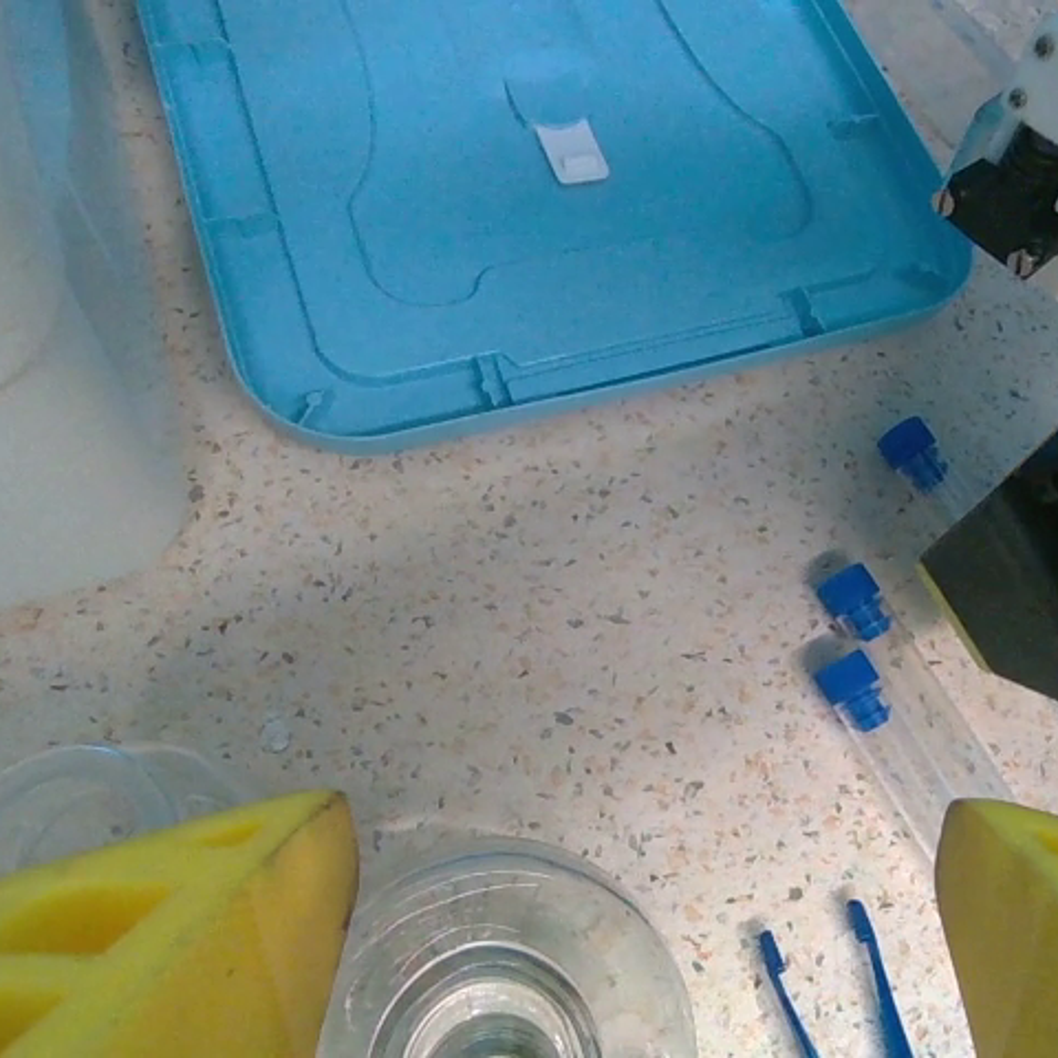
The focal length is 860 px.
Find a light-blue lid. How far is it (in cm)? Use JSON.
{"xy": [479, 214], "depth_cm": 27.8}
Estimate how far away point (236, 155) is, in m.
0.27
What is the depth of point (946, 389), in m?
0.29
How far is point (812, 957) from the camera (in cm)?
21.3
